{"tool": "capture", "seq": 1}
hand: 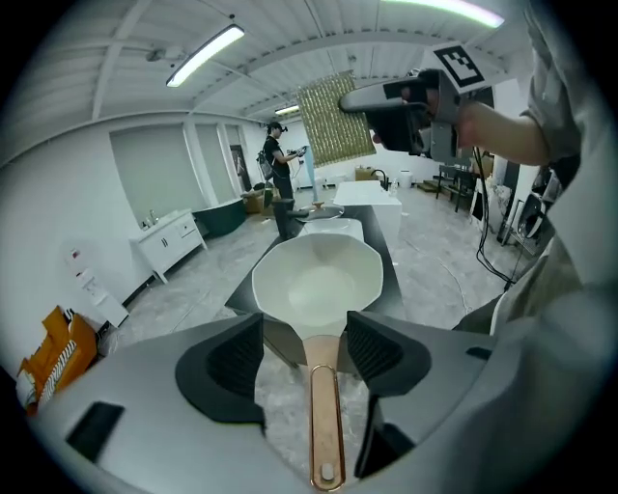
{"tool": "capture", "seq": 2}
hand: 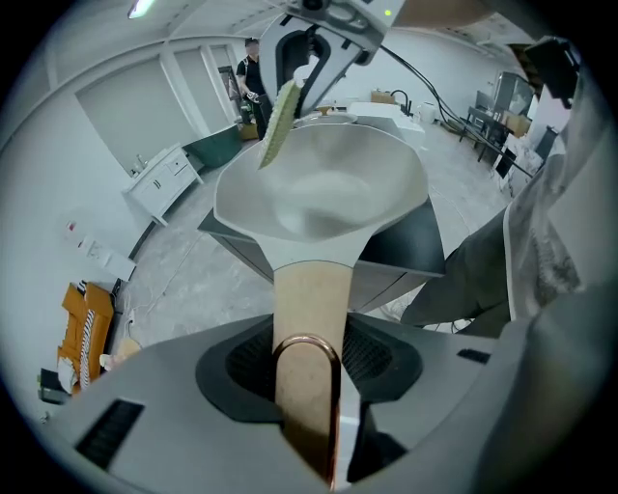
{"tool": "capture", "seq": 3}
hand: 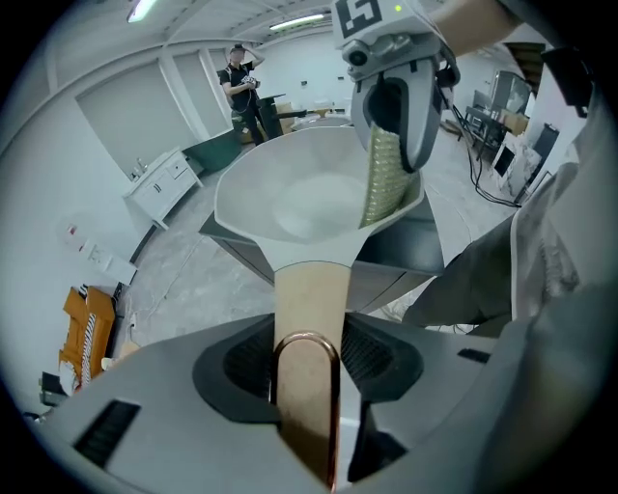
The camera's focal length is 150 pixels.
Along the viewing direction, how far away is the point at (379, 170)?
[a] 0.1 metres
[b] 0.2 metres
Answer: [a] 0.1 metres
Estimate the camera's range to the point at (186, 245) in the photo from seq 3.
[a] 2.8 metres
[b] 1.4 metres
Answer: [b] 1.4 metres
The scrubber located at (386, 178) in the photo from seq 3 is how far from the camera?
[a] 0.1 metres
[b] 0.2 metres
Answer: [a] 0.1 metres
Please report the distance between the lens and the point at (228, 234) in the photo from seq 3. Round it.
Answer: 0.3 metres
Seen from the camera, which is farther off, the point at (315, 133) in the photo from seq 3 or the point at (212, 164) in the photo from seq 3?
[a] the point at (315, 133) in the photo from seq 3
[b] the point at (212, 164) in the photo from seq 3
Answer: [b] the point at (212, 164) in the photo from seq 3
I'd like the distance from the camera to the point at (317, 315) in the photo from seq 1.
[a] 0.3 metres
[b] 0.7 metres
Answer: [a] 0.3 metres
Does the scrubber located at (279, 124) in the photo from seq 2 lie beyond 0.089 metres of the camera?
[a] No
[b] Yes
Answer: [b] Yes
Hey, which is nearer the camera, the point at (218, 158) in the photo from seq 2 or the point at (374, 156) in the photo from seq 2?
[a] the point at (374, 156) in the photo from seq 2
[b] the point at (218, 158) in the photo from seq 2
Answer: [a] the point at (374, 156) in the photo from seq 2
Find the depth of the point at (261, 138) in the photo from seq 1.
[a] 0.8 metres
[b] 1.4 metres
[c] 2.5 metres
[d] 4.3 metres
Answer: [d] 4.3 metres
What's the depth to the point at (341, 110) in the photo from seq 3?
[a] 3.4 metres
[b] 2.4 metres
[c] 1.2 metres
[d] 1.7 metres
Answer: [a] 3.4 metres
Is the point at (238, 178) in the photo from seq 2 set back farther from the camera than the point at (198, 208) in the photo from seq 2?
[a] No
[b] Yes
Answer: [a] No
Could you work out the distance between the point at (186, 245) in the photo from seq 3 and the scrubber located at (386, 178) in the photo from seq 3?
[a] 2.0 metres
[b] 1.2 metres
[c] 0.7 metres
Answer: [a] 2.0 metres
